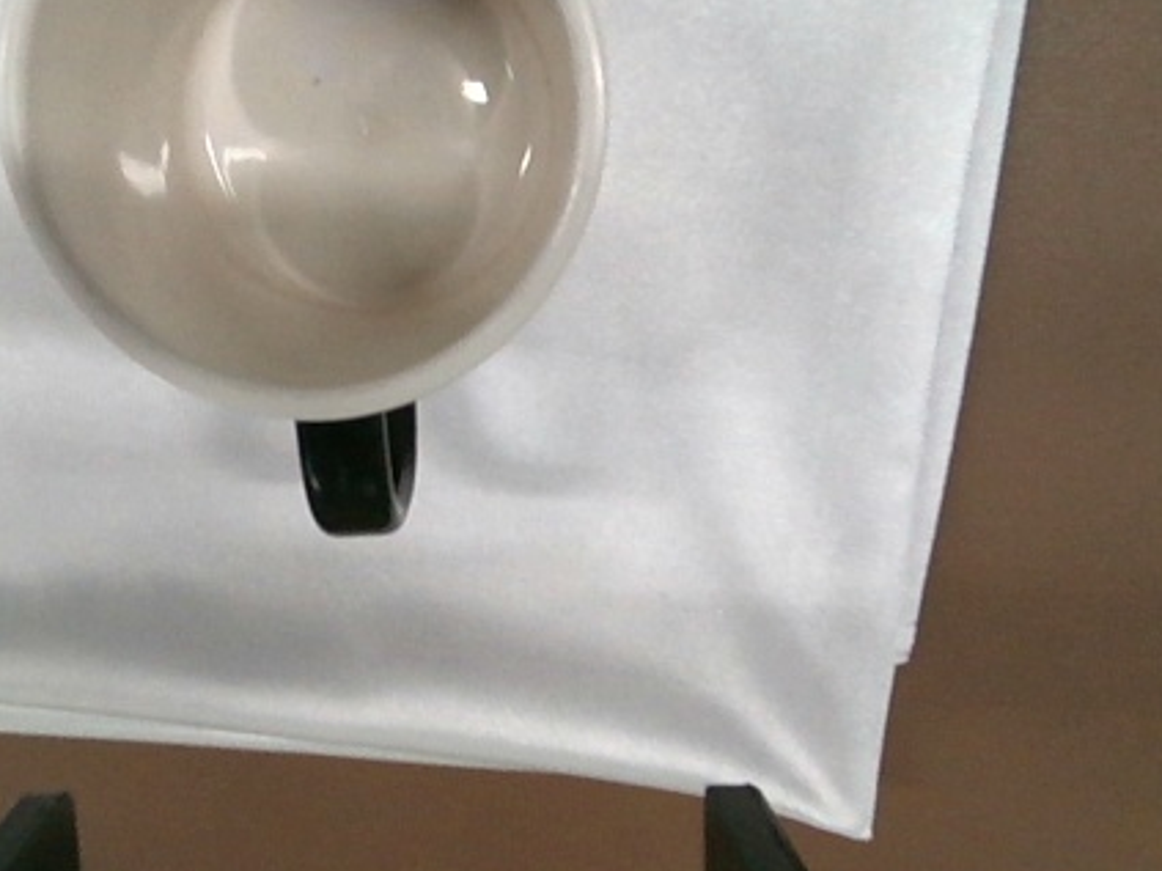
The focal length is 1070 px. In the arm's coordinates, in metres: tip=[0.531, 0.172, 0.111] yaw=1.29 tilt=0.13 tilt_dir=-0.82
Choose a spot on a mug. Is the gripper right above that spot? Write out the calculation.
Mug: at (303, 83)
Spot straight below the gripper: (442, 576)
Offset right in the image ~ -0.029 m
Offset up in the image ~ 0.114 m
Image right, in the arm's axes = (cos(yaw), sin(yaw)) = (cos(1.29), sin(1.29)) = (0.277, 0.961)
Image up, in the arm's axes = (-sin(yaw), cos(yaw)) = (-0.961, 0.277)
Move = offset right * image right + offset up * image up = -0.029 * (0.277, 0.961) + 0.114 * (-0.961, 0.277) = (-0.118, 0.004) m
Goal = tip + move = (0.531, 0.172) + (-0.118, 0.004) = (0.413, 0.176) m
Distance to move = sqrt((-0.118)**2 + 0.004**2) = 0.118 m
Lined up (within 0.02 m)? 0.118 >= 0.02, so no
